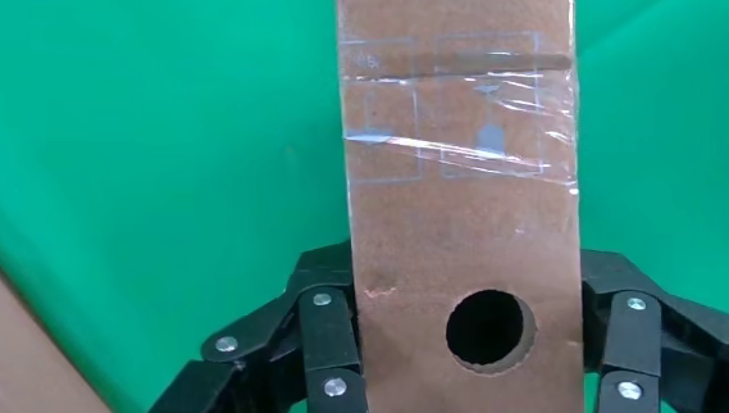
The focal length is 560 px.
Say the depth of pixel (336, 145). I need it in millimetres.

375 mm

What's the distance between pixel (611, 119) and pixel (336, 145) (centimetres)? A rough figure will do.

18 cm

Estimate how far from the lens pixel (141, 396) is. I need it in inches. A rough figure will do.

16 in

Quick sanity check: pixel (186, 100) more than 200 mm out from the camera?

yes

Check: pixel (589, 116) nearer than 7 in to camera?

no

